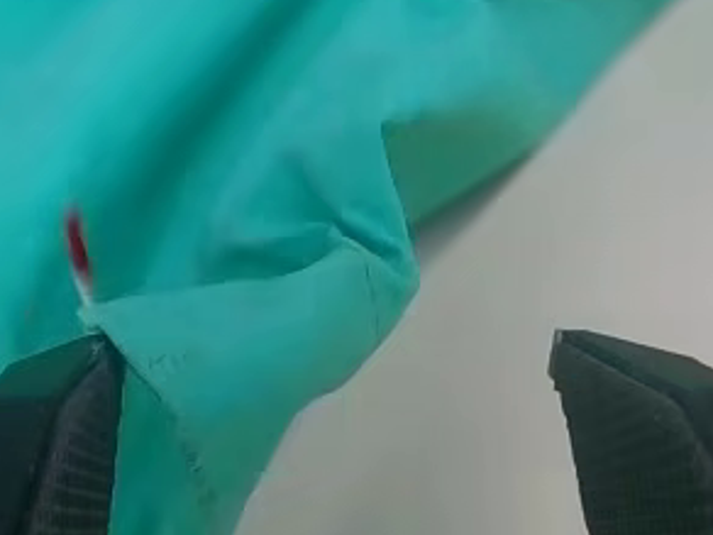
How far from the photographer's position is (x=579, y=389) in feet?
0.333

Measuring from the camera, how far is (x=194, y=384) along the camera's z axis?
0.098 metres

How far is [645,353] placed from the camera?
97mm

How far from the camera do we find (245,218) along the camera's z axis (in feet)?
0.474

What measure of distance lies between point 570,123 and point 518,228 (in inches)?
1.51

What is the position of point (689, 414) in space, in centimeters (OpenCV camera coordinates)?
(2.7, 1.2, 8.0)

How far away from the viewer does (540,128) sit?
0.219 meters

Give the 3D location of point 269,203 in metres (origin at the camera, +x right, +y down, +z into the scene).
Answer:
(-0.013, -0.010, 0.148)

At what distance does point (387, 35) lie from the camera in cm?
18.8

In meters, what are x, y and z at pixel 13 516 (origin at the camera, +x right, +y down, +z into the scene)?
(-0.024, 0.017, 0.065)

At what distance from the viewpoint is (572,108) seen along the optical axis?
9.09 inches

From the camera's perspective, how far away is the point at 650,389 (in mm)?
85

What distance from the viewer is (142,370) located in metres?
0.095
